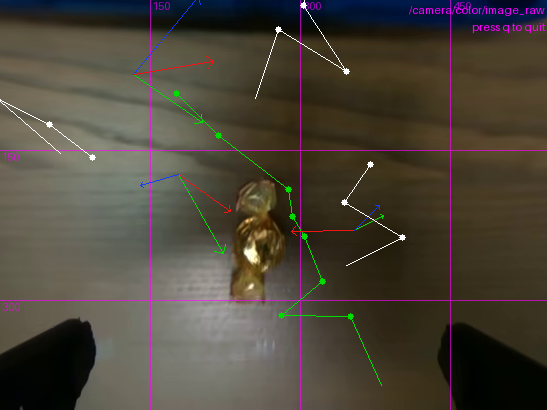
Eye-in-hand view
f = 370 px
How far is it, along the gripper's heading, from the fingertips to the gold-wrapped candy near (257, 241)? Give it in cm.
6 cm

